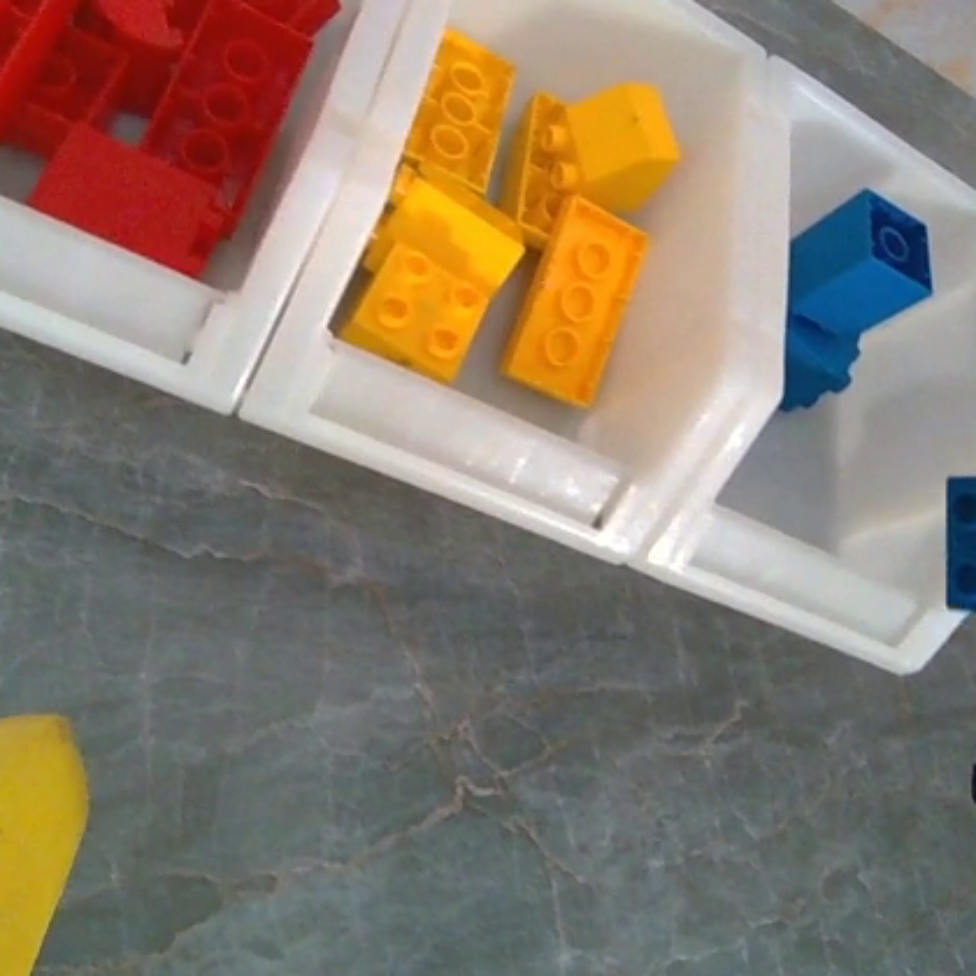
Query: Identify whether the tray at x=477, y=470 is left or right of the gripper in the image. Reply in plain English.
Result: To bring the tool in line with the tray at x=477, y=470, nudge it left.
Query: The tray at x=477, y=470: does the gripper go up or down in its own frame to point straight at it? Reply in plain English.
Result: In gripper coordinates, pointing straight at the tray at x=477, y=470 requires the gripper to move down.
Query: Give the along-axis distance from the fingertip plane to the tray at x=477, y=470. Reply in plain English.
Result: The forward offset of the tray at x=477, y=470 from the gripper's fingertips along the approach axis is 15.0 cm.
